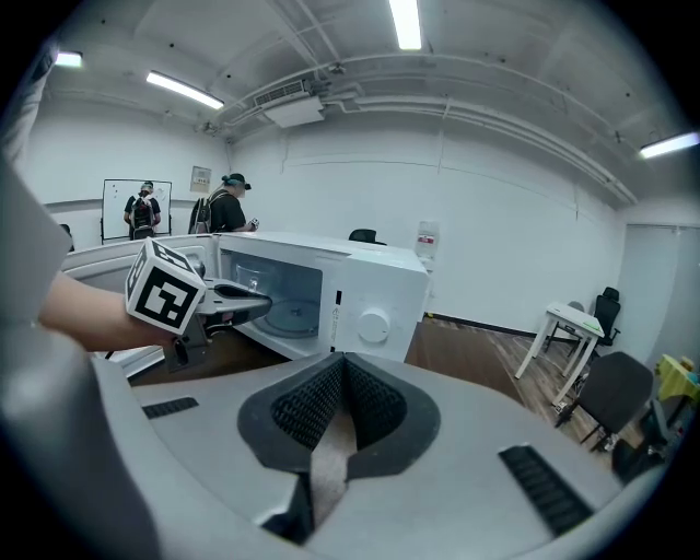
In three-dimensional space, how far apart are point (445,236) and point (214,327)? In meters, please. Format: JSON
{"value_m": 2.48}

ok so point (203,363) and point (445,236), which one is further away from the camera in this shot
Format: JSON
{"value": "point (445,236)"}

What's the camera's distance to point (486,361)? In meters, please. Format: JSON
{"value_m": 0.36}

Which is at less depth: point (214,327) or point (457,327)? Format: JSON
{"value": "point (214,327)"}

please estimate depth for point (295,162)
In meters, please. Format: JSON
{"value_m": 2.59}

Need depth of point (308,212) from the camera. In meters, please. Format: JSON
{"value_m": 2.68}

